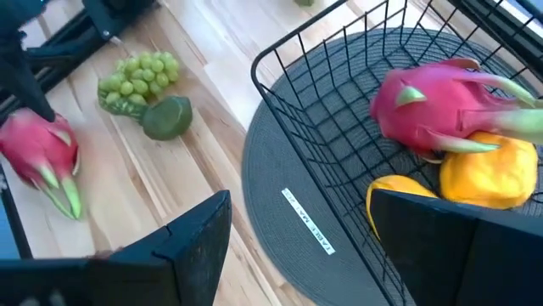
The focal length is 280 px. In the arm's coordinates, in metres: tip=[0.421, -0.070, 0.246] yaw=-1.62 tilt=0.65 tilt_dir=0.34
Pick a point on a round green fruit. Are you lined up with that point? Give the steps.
Round green fruit: at (166, 118)
Going straight down, the gripper lands at: (331, 210)
Error right in the picture ~ -0.228 m
Error up in the picture ~ 0.127 m
Picture right, in the arm's axes = (cos(yaw), sin(yaw)) = (cos(-1.62), sin(-1.62)) = (-0.049, -0.999)
Picture up, in the arm's axes = (-sin(yaw), cos(yaw)) = (0.999, -0.049)
Move = error right * picture right + error up * picture up = -0.228 * (-0.049, -0.999) + 0.127 * (0.999, -0.049) = (0.138, 0.222) m
Goal = tip + move = (0.421, -0.070) + (0.138, 0.222) = (0.559, 0.152) m
Distance to move = sqrt(0.138**2 + 0.222**2) = 0.261 m
Lined up (within 0.02 m)? 0.261 >= 0.02, so no
